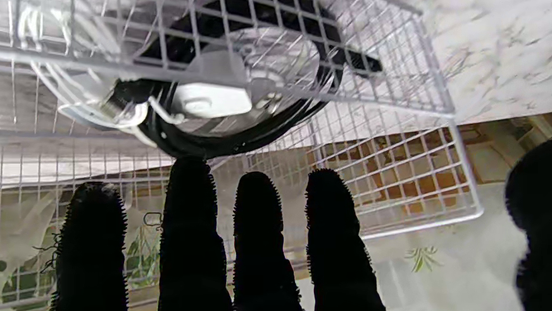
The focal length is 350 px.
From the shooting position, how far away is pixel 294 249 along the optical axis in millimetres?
754

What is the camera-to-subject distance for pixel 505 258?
2.605 feet

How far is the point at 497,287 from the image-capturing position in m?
0.762

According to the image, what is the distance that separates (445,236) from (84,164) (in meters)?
0.749

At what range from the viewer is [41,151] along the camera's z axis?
406 millimetres

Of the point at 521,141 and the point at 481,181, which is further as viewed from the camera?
the point at 521,141

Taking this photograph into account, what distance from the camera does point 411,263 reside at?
0.764 meters

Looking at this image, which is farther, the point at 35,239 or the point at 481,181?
the point at 481,181

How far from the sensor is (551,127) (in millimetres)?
1067

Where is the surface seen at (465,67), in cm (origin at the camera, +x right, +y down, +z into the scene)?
(21.9, -10.2, 39.6)

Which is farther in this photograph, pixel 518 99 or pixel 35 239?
pixel 35 239

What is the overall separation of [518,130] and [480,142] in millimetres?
165

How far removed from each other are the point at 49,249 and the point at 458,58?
2.654 ft

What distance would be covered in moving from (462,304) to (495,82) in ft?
1.653

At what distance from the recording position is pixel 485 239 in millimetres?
808

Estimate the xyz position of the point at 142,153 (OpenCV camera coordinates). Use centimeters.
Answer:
(-18.4, -0.3, 47.6)

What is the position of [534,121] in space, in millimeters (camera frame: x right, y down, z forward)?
(796, -106, 1058)

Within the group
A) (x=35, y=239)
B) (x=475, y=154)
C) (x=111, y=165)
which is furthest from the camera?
(x=475, y=154)

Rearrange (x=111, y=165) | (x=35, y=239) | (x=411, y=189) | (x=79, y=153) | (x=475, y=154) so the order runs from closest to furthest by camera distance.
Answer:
(x=79, y=153)
(x=111, y=165)
(x=35, y=239)
(x=411, y=189)
(x=475, y=154)

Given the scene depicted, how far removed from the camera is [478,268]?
2.543 ft

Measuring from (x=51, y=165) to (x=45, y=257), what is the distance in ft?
1.201

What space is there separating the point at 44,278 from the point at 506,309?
954mm

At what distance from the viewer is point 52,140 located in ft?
1.235
